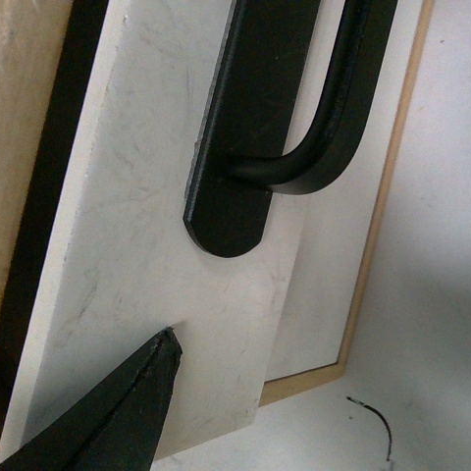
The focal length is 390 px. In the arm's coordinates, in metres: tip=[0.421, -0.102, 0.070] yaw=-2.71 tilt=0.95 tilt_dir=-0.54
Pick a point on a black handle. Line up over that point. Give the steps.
Black handle: at (234, 181)
Going straight down, the gripper lands at: (463, 328)
Error right in the image ≈ -0.014 m
Error up in the image ≈ 0.035 m
Image right, in the arm's axes = (cos(yaw), sin(yaw)) = (cos(-2.71), sin(-2.71)) = (-0.908, -0.418)
Image up, in the arm's axes = (-sin(yaw), cos(yaw)) = (0.418, -0.908)
Move = error right × image right + error up × image up = -0.014 × (-0.908, -0.418) + 0.035 × (0.418, -0.908) = (0.027, -0.026) m
Goal = tip + move = (0.421, -0.102) + (0.027, -0.026) = (0.448, -0.128) m
Length of the move = √(0.027² + (-0.026)²) = 0.037 m
Lined up before the move (within 0.02 m)? 0.037 ≥ 0.02, so no
